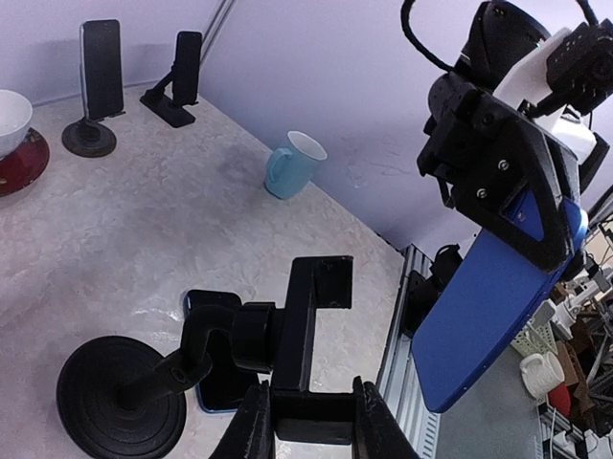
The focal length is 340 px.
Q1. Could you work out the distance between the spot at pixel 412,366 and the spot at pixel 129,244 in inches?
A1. 18.1 inches.

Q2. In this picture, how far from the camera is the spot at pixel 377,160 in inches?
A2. 30.1 inches.

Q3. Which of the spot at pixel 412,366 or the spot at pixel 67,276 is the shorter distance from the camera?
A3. The spot at pixel 67,276.

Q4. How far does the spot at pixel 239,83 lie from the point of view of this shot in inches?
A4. 31.4 inches.

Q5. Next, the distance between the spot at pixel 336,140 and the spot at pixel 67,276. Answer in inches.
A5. 25.0 inches.

